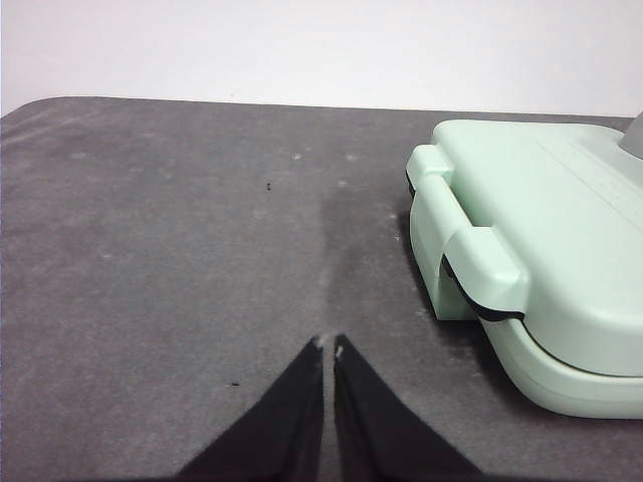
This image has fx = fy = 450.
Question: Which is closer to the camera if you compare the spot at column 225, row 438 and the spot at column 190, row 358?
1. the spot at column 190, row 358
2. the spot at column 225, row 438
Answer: 2

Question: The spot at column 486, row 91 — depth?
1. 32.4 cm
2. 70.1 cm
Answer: 2

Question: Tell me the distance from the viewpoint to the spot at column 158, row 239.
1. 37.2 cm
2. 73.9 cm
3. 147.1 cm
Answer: 1

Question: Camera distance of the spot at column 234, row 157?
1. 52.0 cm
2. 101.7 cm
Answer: 1

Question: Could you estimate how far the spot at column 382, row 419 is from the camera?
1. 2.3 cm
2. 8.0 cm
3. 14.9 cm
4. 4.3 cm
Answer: 2

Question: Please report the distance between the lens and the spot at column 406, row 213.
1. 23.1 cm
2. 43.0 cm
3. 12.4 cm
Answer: 2

